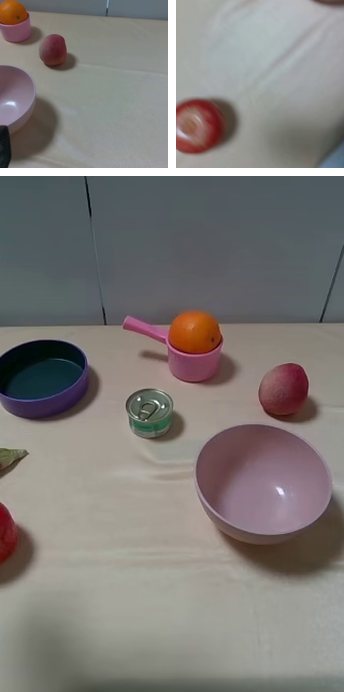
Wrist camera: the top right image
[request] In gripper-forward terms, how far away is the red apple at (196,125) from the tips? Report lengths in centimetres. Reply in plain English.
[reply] Roughly 14.8 cm ahead of the tips.
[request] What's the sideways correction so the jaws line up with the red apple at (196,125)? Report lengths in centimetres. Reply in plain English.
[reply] 5.3 cm to the left or so.
